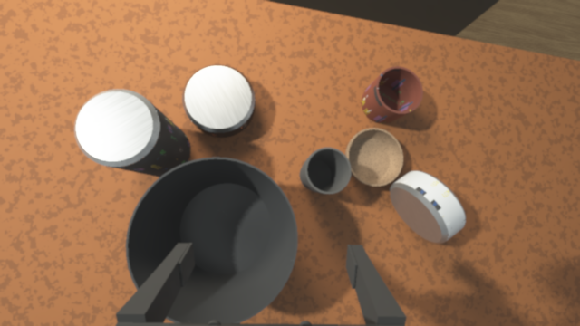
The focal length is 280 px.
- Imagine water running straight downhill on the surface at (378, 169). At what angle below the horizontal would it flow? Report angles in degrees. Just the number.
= 0
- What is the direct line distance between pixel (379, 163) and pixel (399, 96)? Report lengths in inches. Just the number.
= 4
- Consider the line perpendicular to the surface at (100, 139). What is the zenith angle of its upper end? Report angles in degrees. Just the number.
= 0
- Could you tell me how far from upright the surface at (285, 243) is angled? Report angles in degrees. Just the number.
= 10
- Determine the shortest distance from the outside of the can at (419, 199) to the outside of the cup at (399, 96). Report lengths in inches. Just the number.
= 3
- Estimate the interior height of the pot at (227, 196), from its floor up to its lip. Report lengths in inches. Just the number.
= 4
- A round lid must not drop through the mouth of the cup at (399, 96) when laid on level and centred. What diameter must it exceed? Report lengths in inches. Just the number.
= 2
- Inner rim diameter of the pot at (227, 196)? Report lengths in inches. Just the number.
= 6
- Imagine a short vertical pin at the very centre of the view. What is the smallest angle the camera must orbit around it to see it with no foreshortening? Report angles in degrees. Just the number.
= 80
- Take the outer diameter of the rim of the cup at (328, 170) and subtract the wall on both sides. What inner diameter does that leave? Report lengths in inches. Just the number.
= 2
